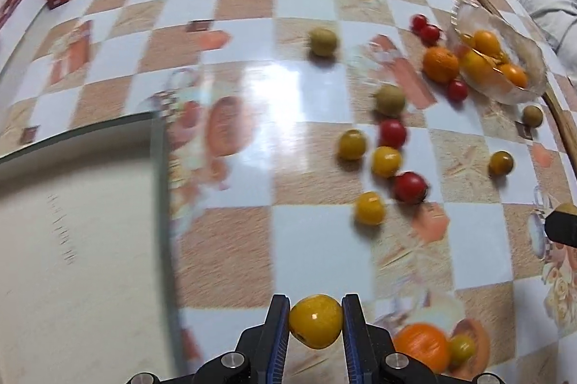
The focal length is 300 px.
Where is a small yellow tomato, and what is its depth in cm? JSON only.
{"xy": [368, 207], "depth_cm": 18.5}
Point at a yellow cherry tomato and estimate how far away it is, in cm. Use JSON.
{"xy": [317, 316], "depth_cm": 10.8}
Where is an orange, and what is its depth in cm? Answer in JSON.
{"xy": [419, 340], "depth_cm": 15.9}
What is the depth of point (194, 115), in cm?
20.4
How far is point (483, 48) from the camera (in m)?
0.242
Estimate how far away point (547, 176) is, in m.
0.237
